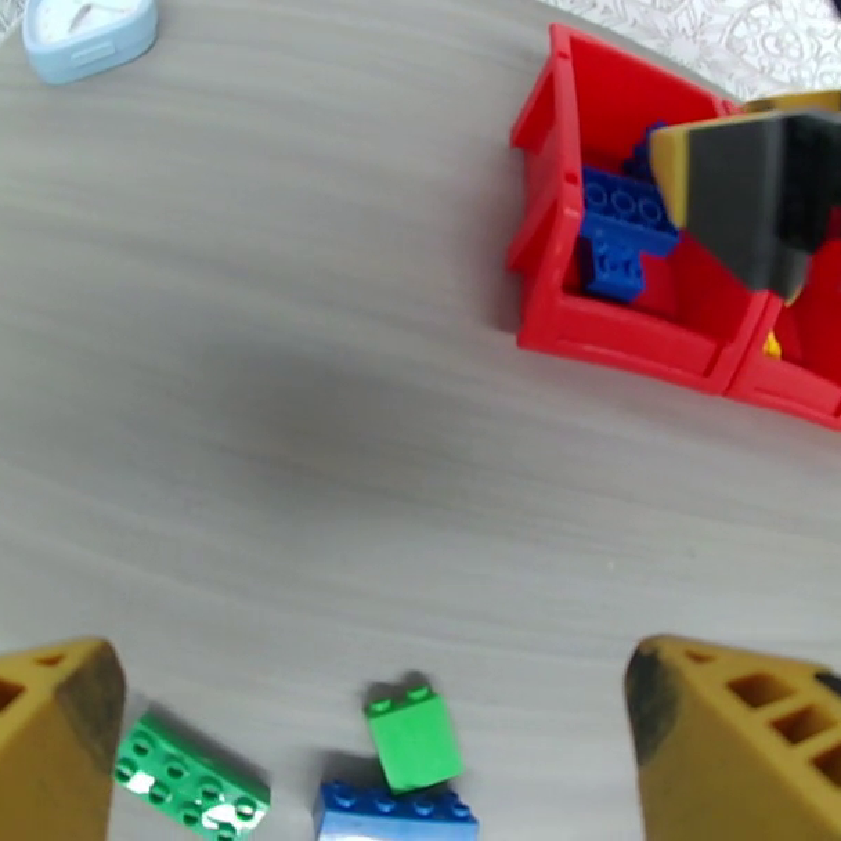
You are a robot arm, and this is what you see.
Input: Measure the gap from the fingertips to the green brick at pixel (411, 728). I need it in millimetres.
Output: My estimate: 143 mm.
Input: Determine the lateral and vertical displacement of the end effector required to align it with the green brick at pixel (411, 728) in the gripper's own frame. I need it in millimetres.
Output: In the end effector's frame, pointing the fingers straight at the green brick at pixel (411, 728) calls for a shift of 18 mm to the right and 126 mm down.
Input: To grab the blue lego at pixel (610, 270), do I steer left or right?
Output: I'm going with right.
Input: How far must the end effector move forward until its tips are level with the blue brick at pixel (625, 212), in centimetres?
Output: Approximately 21.5 cm.
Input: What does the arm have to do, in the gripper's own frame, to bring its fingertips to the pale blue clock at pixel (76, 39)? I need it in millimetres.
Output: Move 174 mm to the left, 160 mm up and 277 mm forward.
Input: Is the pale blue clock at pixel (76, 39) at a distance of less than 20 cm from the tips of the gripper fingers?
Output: no
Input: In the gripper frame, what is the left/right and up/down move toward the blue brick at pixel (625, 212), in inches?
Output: The alignment correction needed for the blue brick at pixel (625, 212) in the end effector's frame is 5.2 in to the right and 2.0 in up.
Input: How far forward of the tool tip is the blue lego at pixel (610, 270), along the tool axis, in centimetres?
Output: Around 21.4 cm forward.
